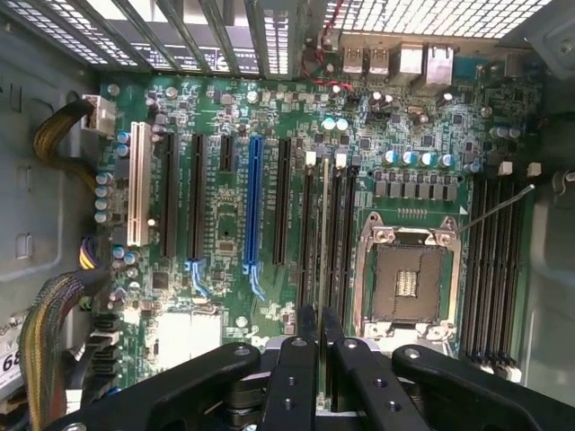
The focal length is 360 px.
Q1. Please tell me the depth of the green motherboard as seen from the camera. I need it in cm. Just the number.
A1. 25.6

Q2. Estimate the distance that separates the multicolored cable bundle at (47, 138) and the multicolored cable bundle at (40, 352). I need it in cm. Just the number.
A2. 11.1

